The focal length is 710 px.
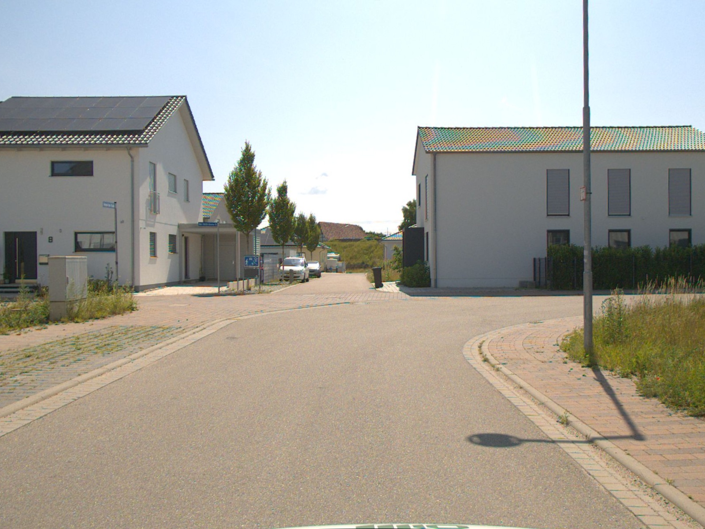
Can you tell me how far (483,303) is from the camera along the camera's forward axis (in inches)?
962

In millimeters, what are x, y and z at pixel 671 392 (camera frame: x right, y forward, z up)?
(3478, 7652, -1330)

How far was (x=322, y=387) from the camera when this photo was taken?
342 inches

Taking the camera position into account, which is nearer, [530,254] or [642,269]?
[642,269]

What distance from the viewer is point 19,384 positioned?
849 centimetres

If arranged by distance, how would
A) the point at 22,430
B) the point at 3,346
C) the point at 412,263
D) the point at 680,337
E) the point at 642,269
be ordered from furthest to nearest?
the point at 412,263 > the point at 642,269 > the point at 3,346 > the point at 680,337 > the point at 22,430

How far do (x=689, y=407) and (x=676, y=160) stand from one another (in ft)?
94.1

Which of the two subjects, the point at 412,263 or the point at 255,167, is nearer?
the point at 255,167

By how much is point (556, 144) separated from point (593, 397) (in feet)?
89.8

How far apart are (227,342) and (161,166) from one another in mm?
22574

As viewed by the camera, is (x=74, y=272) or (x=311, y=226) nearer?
(x=74, y=272)

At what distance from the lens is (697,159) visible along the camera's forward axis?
3269 cm

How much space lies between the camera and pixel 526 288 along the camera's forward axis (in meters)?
30.7

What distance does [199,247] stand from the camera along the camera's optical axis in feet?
136

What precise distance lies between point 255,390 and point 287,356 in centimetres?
298

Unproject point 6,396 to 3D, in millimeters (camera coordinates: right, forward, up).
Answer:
(-3711, 7767, -1346)

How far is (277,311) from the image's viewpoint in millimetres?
20756

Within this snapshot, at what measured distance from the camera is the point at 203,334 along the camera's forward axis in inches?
573

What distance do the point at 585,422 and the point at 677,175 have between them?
29.5 meters

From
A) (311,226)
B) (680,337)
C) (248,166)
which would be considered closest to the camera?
(680,337)

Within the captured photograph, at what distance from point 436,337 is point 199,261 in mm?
28843

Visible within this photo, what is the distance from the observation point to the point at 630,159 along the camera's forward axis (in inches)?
1288

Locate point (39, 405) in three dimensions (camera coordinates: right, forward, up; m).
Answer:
(-3.20, 7.41, -1.38)
